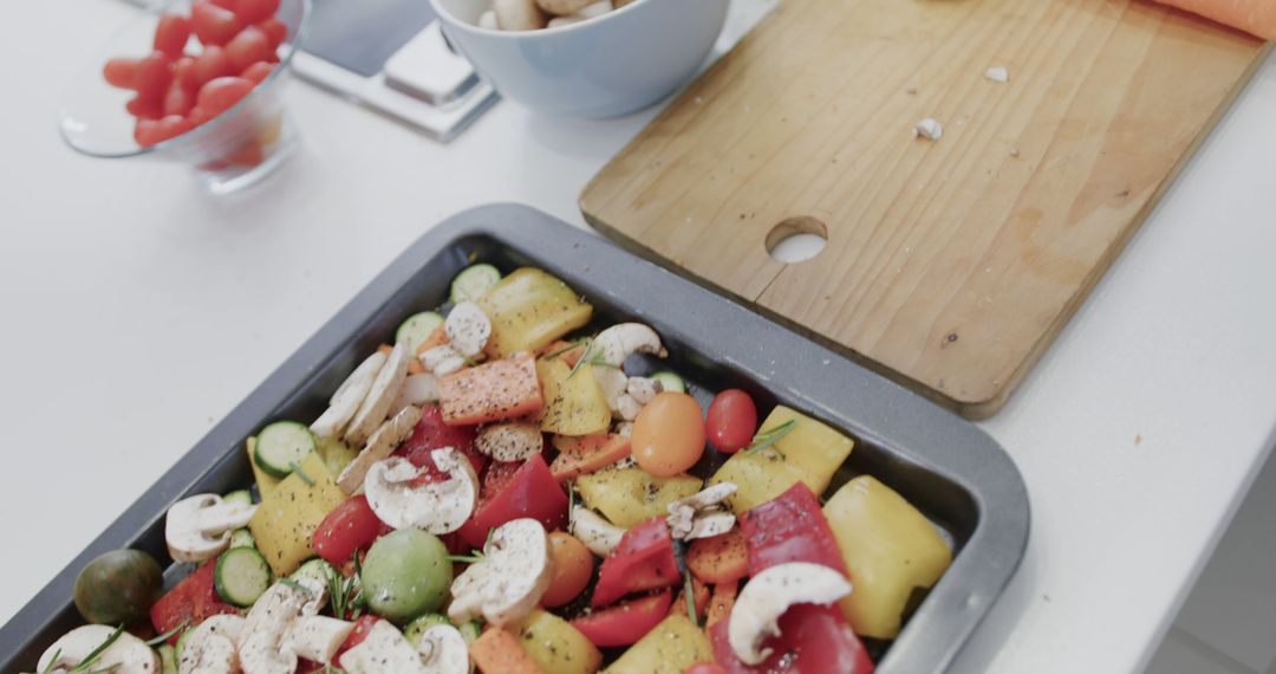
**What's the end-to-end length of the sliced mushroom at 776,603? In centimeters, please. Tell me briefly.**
It measures roughly 4 centimeters.

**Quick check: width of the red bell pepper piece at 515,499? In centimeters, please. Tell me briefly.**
That'd be about 3 centimeters.

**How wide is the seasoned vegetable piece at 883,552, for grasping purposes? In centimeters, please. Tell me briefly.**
4 centimeters or so.

